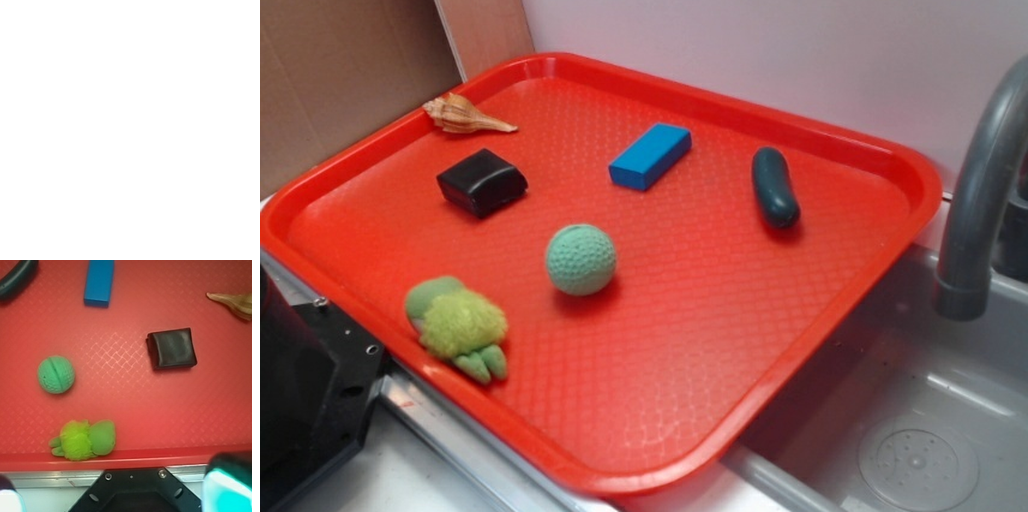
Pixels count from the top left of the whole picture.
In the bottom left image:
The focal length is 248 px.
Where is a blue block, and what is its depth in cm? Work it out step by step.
Location: (99, 280)
Edge pixels: (87, 278), (112, 282)
Span in the image = sqrt((112 - 87)^2 + (282 - 278)^2) = 25 px
Actual span: about 2.9 cm
Distance from the camera = focal length * actual span / span in the image = 248 * 2.9 / 25 = 28.8 cm
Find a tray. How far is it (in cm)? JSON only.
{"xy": [114, 422], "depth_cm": 28.6}
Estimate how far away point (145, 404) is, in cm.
28.8
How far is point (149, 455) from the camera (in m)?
0.275
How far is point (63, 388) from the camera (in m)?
0.263
